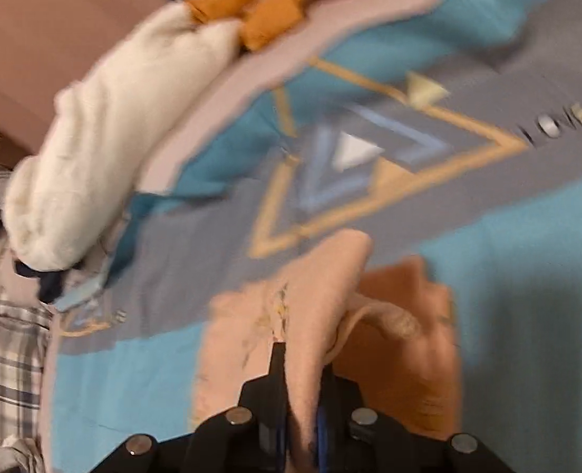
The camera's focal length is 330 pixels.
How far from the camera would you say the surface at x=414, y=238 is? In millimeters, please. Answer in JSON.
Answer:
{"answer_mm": 193}
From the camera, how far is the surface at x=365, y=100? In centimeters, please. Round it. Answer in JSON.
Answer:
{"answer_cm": 24}
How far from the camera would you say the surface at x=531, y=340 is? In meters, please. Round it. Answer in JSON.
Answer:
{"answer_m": 0.12}
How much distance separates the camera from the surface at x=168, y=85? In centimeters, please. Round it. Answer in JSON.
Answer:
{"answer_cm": 36}
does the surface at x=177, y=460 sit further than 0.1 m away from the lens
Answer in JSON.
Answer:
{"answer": false}
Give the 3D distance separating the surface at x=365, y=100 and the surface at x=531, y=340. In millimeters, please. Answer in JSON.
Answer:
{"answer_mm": 206}
